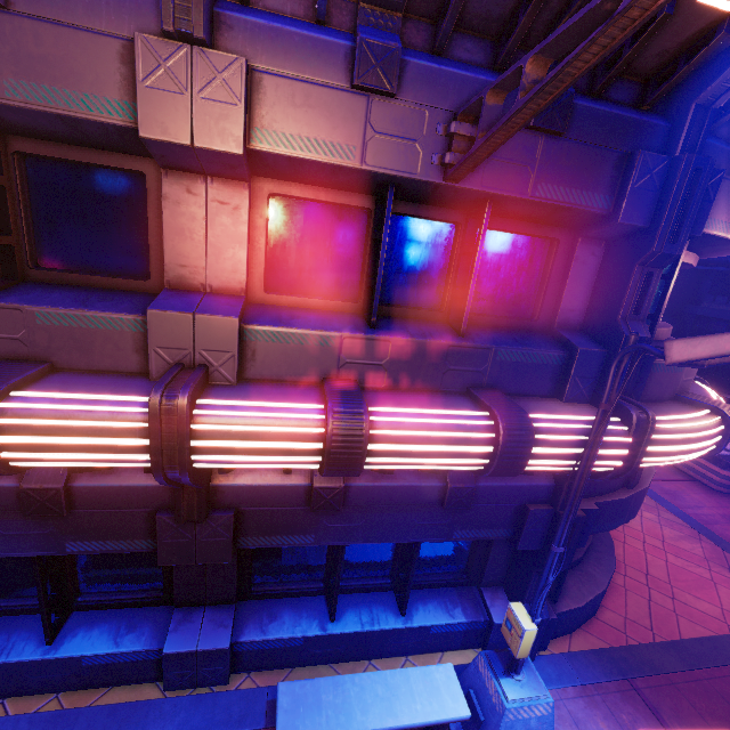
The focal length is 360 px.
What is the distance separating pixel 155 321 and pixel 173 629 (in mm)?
4524

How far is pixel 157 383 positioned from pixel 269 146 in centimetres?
244

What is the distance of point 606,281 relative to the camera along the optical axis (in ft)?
15.8

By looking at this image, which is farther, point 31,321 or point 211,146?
point 31,321

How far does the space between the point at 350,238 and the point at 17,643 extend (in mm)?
6930

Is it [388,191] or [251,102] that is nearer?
[251,102]

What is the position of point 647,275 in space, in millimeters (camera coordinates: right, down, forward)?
(3502, -1111, 4527)

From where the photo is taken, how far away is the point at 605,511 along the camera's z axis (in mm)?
5895

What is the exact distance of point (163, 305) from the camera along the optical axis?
3719mm

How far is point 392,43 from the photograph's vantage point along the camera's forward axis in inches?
130

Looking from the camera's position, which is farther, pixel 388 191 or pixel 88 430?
pixel 388 191

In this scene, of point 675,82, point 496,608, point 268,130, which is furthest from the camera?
point 496,608

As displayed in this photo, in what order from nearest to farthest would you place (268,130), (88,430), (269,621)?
(88,430)
(268,130)
(269,621)

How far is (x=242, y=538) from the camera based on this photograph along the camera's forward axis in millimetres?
4770

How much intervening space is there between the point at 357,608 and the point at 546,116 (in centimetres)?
715

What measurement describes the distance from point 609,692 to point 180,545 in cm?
710

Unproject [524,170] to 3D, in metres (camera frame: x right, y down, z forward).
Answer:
(1.73, -2.11, 3.96)

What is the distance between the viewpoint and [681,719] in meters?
5.68

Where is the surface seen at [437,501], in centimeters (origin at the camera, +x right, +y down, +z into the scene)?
(102, 192, 514)

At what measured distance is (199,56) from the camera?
10.1 feet

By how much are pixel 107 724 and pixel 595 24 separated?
27.9ft

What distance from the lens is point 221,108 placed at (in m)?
3.20

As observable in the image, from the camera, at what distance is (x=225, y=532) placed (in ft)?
14.9
